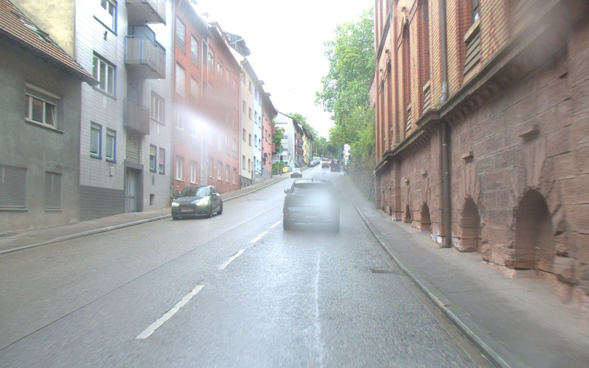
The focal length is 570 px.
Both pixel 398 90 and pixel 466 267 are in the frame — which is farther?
pixel 398 90

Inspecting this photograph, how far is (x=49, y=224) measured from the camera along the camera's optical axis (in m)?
19.1

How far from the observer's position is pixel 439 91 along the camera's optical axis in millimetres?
13563

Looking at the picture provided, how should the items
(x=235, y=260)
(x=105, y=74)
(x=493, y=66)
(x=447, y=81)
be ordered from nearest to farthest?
(x=493, y=66)
(x=235, y=260)
(x=447, y=81)
(x=105, y=74)

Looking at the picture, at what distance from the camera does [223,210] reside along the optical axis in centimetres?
2784

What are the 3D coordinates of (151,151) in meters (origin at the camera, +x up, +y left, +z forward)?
(1.60, 7.50, 29.88)

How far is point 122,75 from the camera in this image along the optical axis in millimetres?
25896

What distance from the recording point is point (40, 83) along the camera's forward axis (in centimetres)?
1860

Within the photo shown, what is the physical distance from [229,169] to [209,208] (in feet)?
91.4

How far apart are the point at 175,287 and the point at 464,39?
25.7ft

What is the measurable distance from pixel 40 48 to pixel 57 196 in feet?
15.8

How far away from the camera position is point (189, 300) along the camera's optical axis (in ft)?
24.2

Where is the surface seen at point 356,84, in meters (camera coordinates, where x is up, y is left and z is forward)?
(12.63, -8.30, 75.77)

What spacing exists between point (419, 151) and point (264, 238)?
17.8 feet

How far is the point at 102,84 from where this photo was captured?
82.3 ft

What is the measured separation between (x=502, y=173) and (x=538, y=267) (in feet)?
5.16

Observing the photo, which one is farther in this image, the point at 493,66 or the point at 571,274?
the point at 493,66

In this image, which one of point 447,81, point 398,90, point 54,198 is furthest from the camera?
point 398,90

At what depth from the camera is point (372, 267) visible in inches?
424

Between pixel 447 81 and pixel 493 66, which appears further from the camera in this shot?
pixel 447 81

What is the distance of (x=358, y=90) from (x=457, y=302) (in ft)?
231

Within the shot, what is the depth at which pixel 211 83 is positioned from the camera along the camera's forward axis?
44.7 meters

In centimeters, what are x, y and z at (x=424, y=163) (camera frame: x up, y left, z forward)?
(57, -375, 1629)
